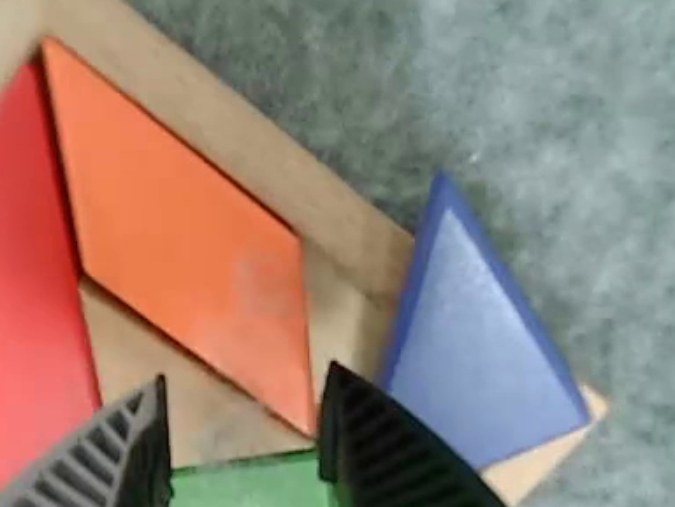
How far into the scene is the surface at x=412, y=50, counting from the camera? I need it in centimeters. Approximately 12.9 centimeters.
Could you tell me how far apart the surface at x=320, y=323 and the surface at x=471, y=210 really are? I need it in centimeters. About 3.2 centimeters, straight-line.
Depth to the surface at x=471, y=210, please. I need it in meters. It's 0.138 meters away.
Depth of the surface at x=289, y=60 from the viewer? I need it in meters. It's 0.126 meters away.
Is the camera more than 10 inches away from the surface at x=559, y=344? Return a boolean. false
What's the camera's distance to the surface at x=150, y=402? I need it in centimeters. 11.3 centimeters from the camera.
